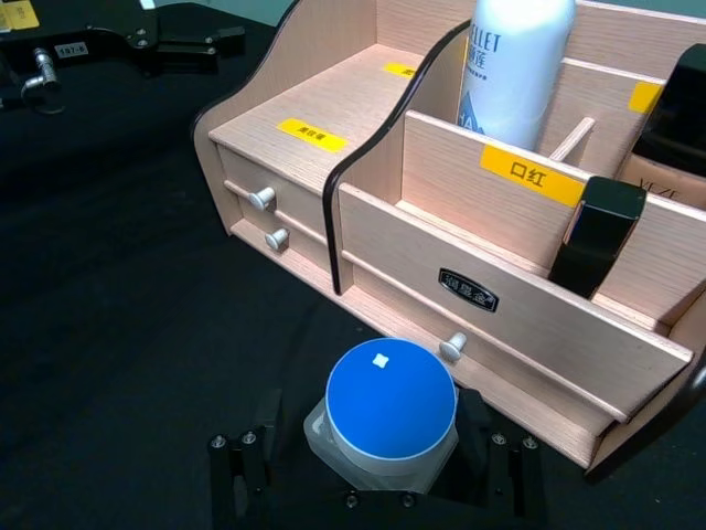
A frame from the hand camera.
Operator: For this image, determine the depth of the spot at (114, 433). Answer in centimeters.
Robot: The spot at (114, 433) sits about 22.8 centimeters away.
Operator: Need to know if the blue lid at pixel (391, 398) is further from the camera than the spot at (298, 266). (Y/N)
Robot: N
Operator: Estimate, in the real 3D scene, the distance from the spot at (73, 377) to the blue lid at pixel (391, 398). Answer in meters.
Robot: Estimated: 0.194 meters.
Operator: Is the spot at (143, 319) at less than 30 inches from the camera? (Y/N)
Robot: Y
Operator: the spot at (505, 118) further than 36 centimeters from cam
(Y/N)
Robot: N
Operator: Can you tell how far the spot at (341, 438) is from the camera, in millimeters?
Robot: Roughly 169 millimeters.
